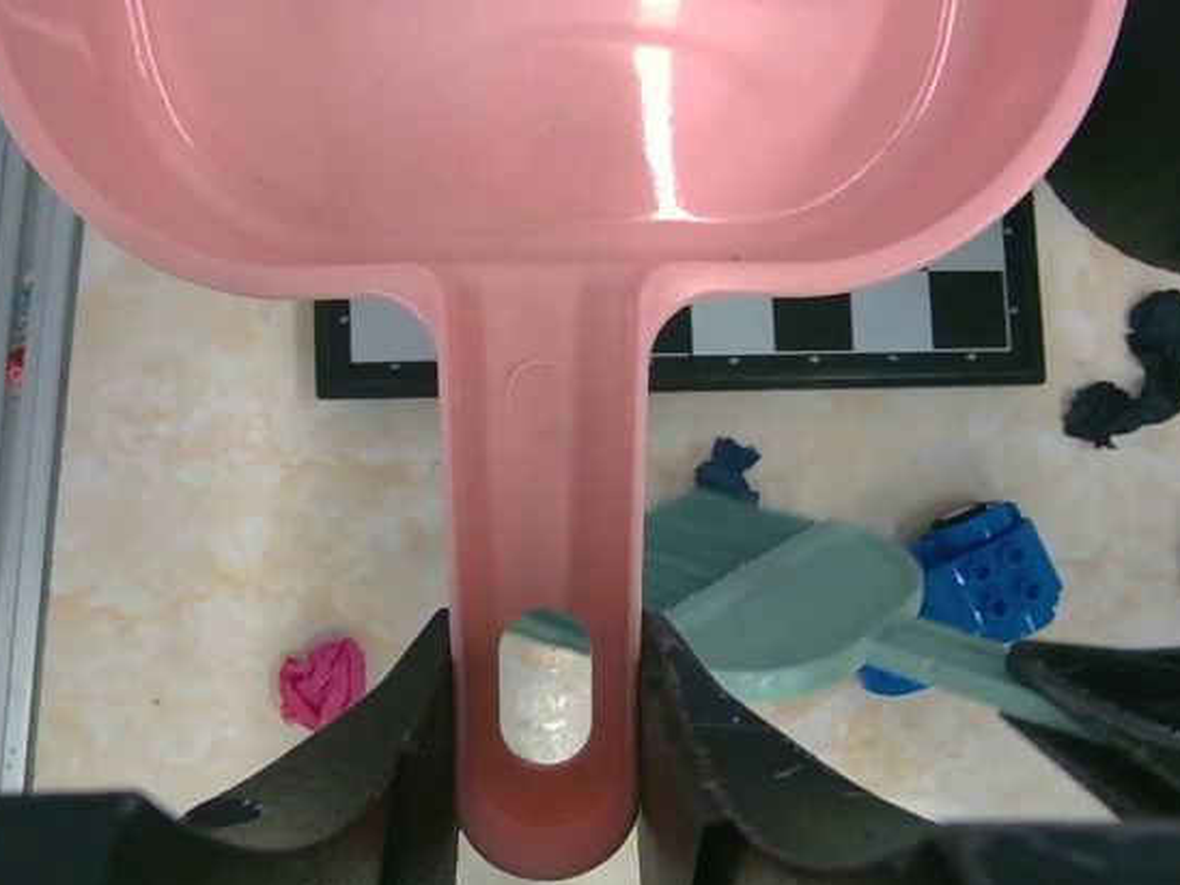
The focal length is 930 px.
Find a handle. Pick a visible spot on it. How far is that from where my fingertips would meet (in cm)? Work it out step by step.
Where the fingertips would meet: pixel (553, 638), depth ≈ 14.9 cm
Handle: pixel (541, 343), depth ≈ 12.1 cm
Forward = object depth - fingertip depth = 12.1 - 14.9 = -2.8 cm
Right of the fingertips ≈ -0.2 cm
Down from the fingertips ≈ -4.2 cm
Straight-line distance = sqrt(forward^2 + right^2 + down^2) = sqrt((-2.8)^2 + (-0.2)^2 + (-4.2)^2) = 5.1 cm
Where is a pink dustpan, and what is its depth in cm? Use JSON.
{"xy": [548, 166], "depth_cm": 14.0}
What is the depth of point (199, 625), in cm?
39.8
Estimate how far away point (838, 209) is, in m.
0.137
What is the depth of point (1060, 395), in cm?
42.9
